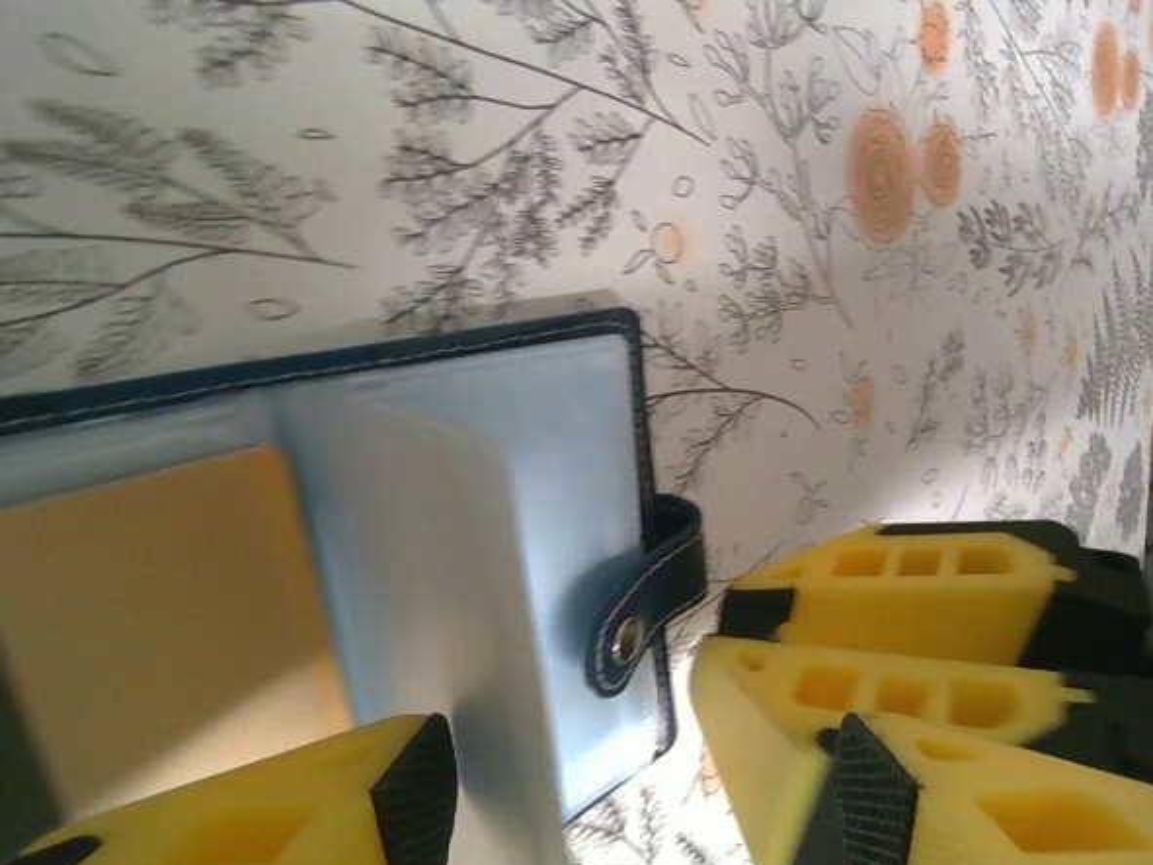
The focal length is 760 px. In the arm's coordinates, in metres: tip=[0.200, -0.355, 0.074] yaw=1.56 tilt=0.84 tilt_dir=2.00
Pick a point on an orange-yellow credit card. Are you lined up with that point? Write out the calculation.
Orange-yellow credit card: pixel (157, 627)
Going straight down, the gripper lands at: (408, 636)
Offset right in the picture: about -0.040 m
Offset up in the picture: about 0.014 m
Picture right, in the arm's axes = (cos(yaw), sin(yaw)) = (cos(1.56), sin(1.56)) = (0.011, 1.000)
Picture up, in the arm's axes = (-sin(yaw), cos(yaw)) = (-1.000, 0.011)
Move = offset right * picture right + offset up * picture up = -0.040 * (0.011, 1.000) + 0.014 * (-1.000, 0.011) = (-0.014, -0.040) m
Target = tip + move = (0.200, -0.355) + (-0.014, -0.040) = (0.186, -0.395) m
Length of the move = sqrt((-0.014)^2 + (-0.040)^2) = 0.042 m
Lined up (within 0.02 m)? 0.042 >= 0.02, so no
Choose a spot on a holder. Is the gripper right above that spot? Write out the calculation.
Holder: pixel (588, 391)
Going straight down, the gripper lands at: (408, 636)
Offset right in the picture: about 0.035 m
Offset up in the picture: about 0.042 m
Picture right, in the arm's axes = (cos(yaw), sin(yaw)) = (cos(1.56), sin(1.56)) = (0.011, 1.000)
Picture up, in the arm's axes = (-sin(yaw), cos(yaw)) = (-1.000, 0.011)
Move = offset right * picture right + offset up * picture up = 0.035 * (0.011, 1.000) + 0.042 * (-1.000, 0.011) = (-0.042, 0.035) m
Target = tip + move = (0.200, -0.355) + (-0.042, 0.035) = (0.158, -0.320) m
Length of the move = sqrt((-0.042)^2 + 0.035^2) = 0.055 m
Lined up (within 0.02 m)? 0.055 >= 0.02, so no
